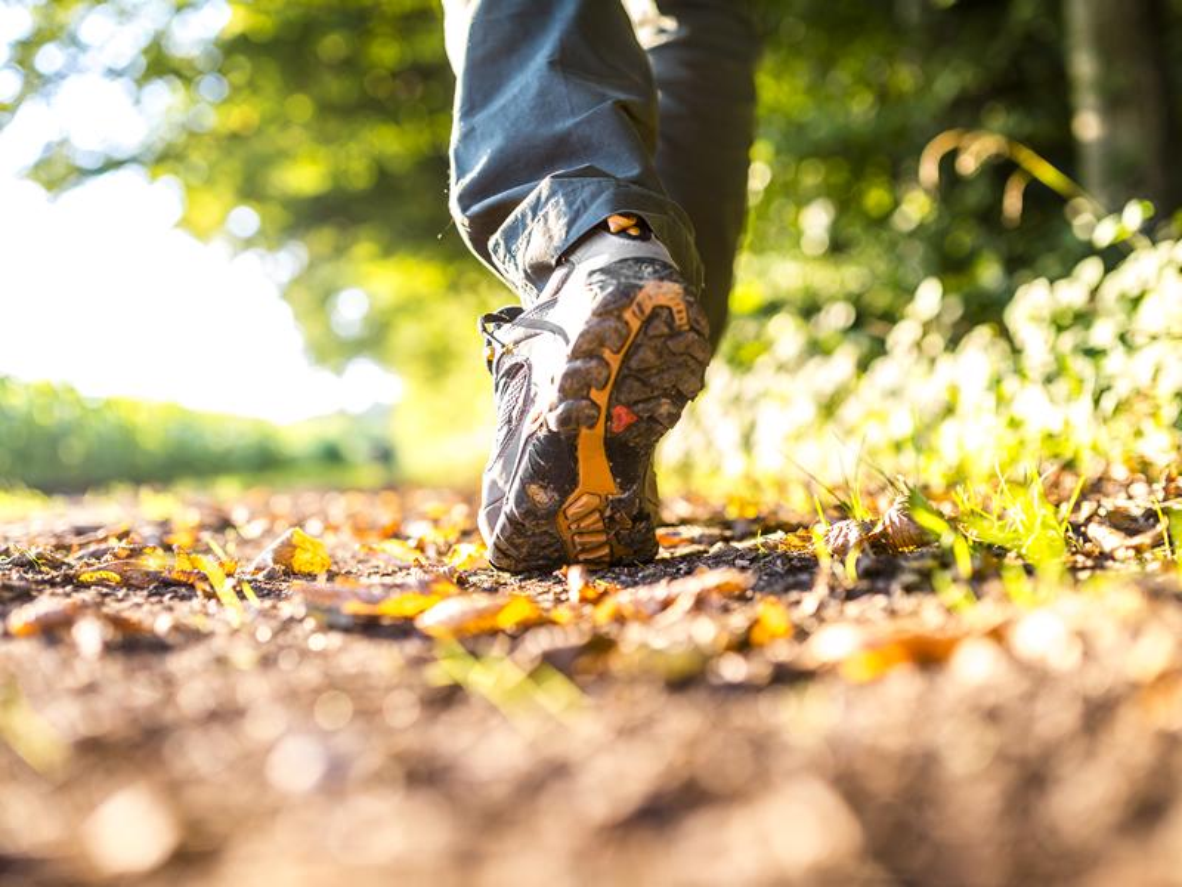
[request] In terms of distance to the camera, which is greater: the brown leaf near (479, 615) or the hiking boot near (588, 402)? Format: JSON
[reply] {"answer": "hiking boot"}
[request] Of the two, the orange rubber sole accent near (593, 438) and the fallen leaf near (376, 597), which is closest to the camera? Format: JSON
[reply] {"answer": "fallen leaf"}
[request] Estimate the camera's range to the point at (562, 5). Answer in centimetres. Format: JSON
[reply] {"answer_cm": 106}
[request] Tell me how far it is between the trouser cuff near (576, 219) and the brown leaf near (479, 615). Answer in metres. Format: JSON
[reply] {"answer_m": 0.30}
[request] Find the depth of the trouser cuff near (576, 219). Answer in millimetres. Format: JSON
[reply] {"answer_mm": 999}
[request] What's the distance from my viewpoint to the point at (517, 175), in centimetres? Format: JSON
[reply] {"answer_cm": 104}
